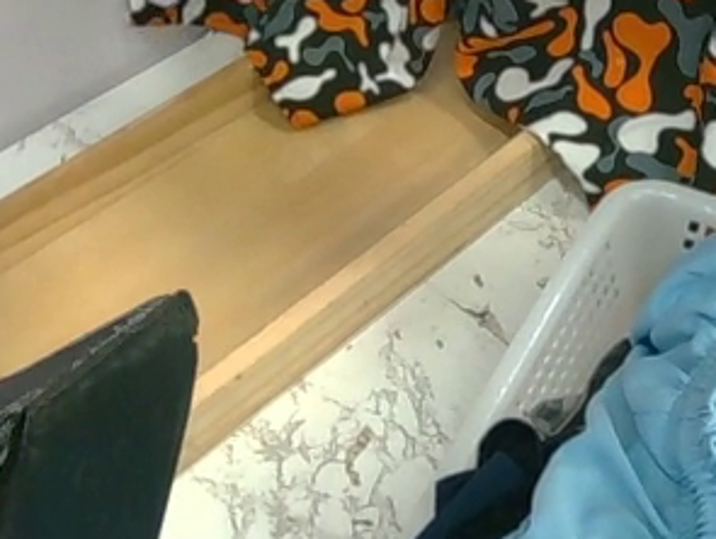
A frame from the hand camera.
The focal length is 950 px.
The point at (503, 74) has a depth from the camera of seventy centimetres.
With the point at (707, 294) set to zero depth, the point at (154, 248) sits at twenty-six centimetres.
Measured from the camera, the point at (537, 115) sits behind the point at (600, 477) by twenty-five centimetres.
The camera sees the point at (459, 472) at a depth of forty-seven centimetres.
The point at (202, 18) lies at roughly eighty-three centimetres from the camera.
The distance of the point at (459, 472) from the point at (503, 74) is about thirty-five centimetres.
